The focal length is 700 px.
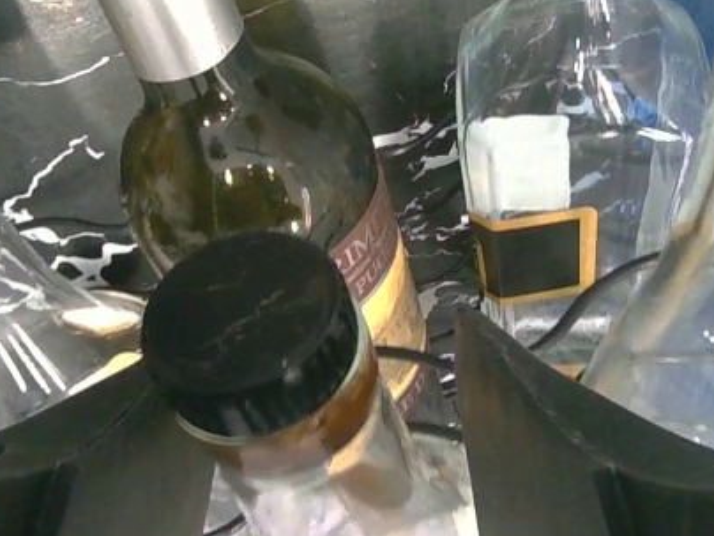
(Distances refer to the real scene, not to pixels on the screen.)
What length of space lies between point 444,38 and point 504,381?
0.548ft

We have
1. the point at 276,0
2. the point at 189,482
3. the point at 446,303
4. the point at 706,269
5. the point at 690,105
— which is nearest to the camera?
the point at 189,482

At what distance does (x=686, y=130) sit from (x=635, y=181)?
18 millimetres

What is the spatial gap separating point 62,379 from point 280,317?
165 mm

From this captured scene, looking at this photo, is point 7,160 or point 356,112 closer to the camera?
point 356,112

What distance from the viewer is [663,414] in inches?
6.35

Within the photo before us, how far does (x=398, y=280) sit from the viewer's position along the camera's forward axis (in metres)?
0.220

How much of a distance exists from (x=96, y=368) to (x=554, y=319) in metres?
0.159

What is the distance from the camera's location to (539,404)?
3.52 inches

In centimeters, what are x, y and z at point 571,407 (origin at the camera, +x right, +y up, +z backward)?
(2.7, -1.7, -8.8)

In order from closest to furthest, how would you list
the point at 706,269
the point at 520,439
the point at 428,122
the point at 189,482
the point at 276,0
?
the point at 520,439
the point at 189,482
the point at 706,269
the point at 276,0
the point at 428,122

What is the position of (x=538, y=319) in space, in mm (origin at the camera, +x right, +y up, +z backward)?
(62, -17, -239)

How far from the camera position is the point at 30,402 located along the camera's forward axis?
0.221m

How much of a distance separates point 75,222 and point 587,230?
0.184m

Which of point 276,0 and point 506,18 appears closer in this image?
point 506,18

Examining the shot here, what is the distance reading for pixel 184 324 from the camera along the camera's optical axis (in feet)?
0.296

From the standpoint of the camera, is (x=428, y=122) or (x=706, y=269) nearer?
(x=706, y=269)

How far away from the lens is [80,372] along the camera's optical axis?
233mm

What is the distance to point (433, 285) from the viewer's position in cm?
32.7

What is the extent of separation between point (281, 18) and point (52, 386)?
14.0cm

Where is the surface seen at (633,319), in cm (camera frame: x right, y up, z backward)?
(6.3, -1.1, -15.9)

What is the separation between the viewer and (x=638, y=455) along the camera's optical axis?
0.069 metres

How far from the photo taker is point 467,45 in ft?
0.654
